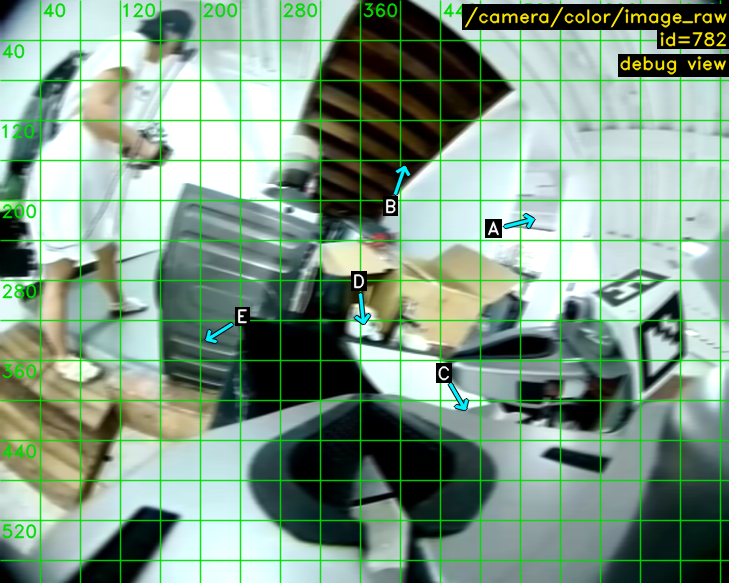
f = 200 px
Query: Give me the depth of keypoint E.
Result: Depth: 68.2 cm.
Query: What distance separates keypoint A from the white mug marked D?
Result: About 707.2 cm, straight-line.
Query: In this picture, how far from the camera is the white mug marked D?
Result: The camera is 62.1 cm from the white mug marked D.
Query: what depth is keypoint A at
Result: Close to 486.3 cm.
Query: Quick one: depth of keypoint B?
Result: Depth: 192.0 cm.
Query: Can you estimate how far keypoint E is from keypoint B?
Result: Straight line: 222.7 cm.
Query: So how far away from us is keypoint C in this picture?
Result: 43.8 cm from the camera.
